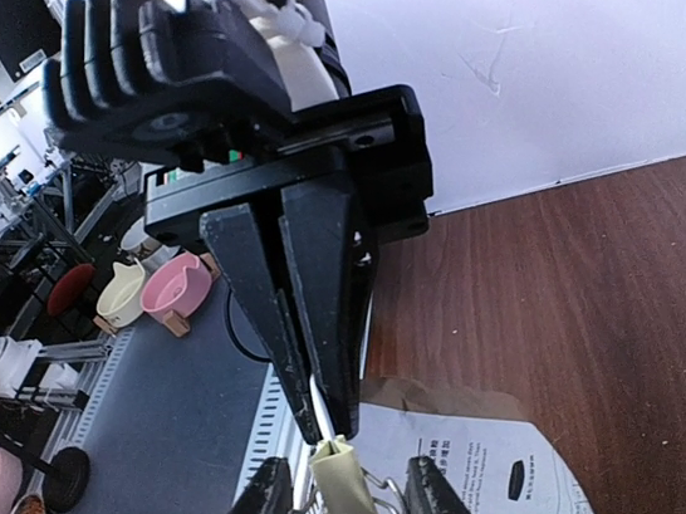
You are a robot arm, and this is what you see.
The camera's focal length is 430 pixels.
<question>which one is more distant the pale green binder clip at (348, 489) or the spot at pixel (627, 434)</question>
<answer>the spot at pixel (627, 434)</answer>
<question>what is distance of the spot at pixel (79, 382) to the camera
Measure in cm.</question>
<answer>66.9 centimetres</answer>
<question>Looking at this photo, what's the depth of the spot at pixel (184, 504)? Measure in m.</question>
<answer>0.410 metres</answer>
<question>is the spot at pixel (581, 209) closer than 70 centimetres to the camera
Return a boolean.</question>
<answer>true</answer>
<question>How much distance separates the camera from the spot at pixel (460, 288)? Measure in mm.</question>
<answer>486 millimetres</answer>
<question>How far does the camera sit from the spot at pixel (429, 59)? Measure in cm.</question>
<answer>49.7 centimetres</answer>
